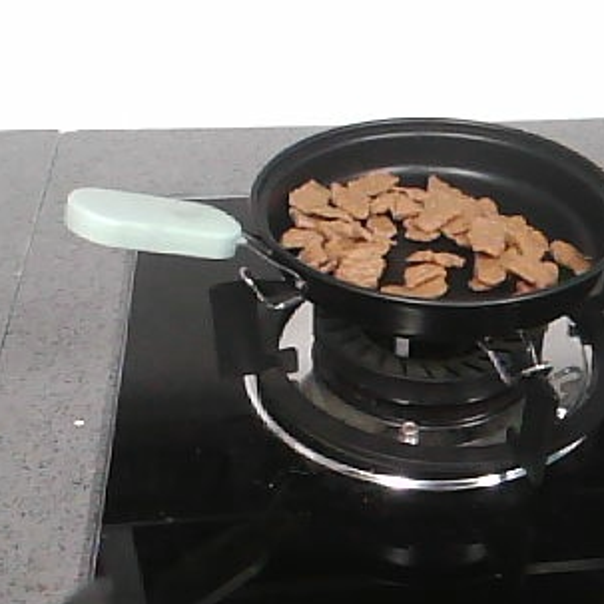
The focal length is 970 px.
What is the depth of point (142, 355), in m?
0.48
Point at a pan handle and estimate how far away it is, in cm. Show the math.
Position in the image: (110, 218)
Edge pixels: (67, 212), (241, 235)
Size in pixels = sqrt((241 - 67)^2 + (235 - 212)^2) = 176 px
Actual size ≈ 6.2 cm
Distance = focal length * actual size / size in pixels = 970 * 6.2 / 176 = 34.2 cm
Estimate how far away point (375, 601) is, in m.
0.37
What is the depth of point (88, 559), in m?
0.39
